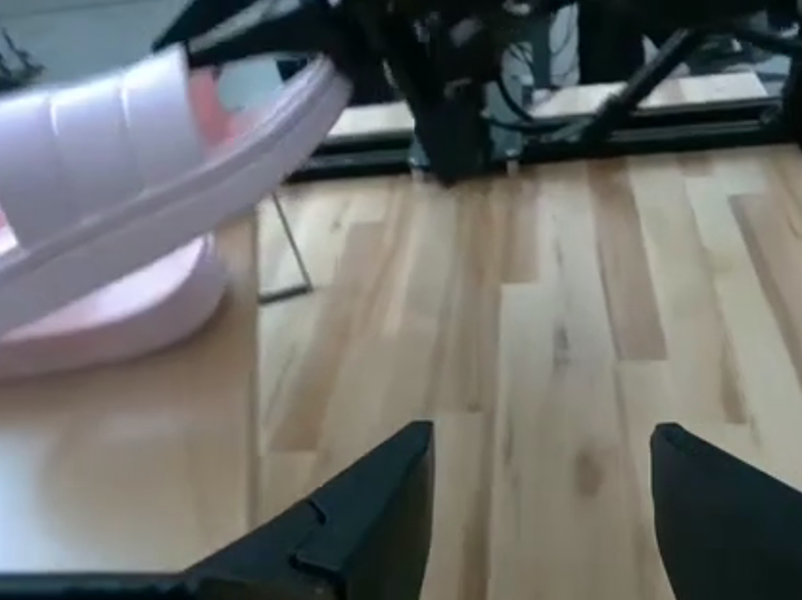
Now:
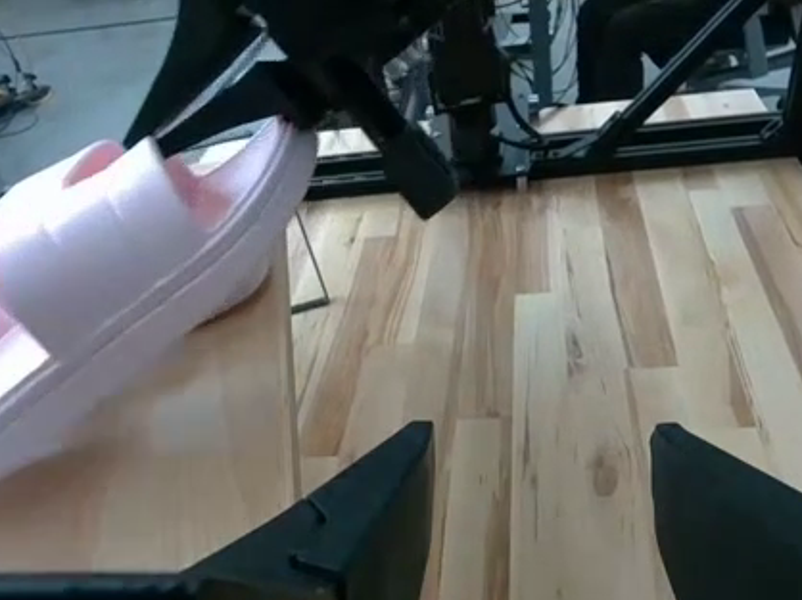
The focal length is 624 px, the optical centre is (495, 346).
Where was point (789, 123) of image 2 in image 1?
[789, 108]
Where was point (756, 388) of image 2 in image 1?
[749, 383]
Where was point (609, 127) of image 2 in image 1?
[603, 110]
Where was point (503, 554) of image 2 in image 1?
[481, 556]
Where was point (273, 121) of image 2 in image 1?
moved
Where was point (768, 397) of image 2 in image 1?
[761, 394]
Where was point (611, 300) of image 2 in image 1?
[601, 290]
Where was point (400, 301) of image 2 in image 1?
[383, 290]
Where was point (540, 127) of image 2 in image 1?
[532, 110]
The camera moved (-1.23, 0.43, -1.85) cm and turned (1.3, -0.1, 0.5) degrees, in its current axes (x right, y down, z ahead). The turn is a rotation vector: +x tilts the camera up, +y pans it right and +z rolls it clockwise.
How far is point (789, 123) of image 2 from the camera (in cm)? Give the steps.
Same point in image 1: (789, 108)
Lens distortion: small
Without the rotation = (789, 108) rotated by (-1.3, 0.1, -0.5) degrees = (786, 121)
Disparity in x = 786 - 789 = -3 px, too small to triangulate
Depth by eye ~ 68.8 cm
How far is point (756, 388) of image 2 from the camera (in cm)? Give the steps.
Same point in image 1: (749, 383)
Lens distortion: small
Without the rotation = (749, 383) rotated by (-1.3, 0.1, -0.5) degrees = (751, 395)
Disparity in y = 395 - 388 = 7 px, too small to triangulate
Depth by eye ~ 48.0 cm
